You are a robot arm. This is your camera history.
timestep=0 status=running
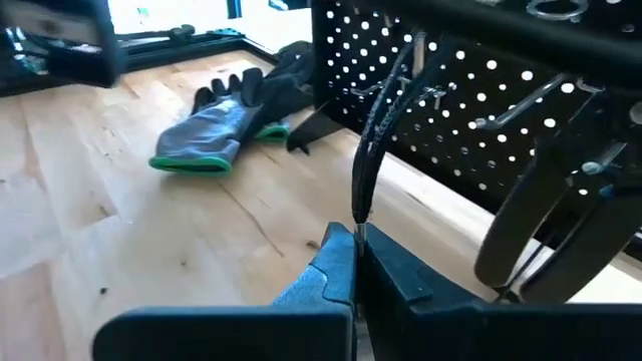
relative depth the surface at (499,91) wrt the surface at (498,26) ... 6.5 inches
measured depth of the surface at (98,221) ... 11.1 inches
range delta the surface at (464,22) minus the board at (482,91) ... -6.8 inches
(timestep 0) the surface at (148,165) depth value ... 13.6 inches
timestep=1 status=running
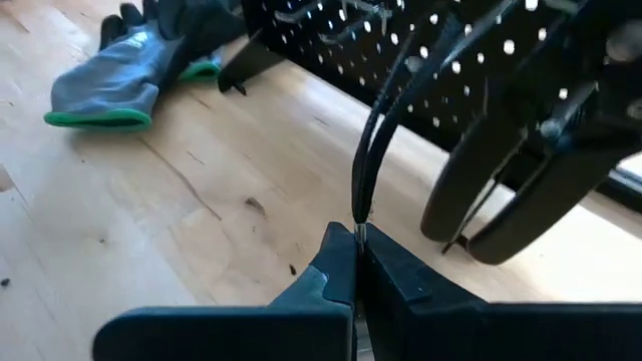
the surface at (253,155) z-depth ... 10.8 inches
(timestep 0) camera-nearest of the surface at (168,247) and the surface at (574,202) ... the surface at (574,202)
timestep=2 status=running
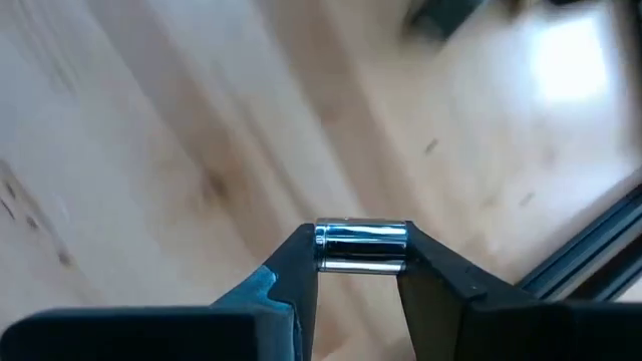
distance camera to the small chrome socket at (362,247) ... 3.7 inches
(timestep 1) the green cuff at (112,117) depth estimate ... 10.1 inches
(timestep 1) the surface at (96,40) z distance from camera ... 14.7 inches
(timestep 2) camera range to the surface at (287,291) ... 2.5 inches
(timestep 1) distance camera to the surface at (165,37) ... 12.9 inches
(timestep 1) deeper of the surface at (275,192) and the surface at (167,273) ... the surface at (275,192)
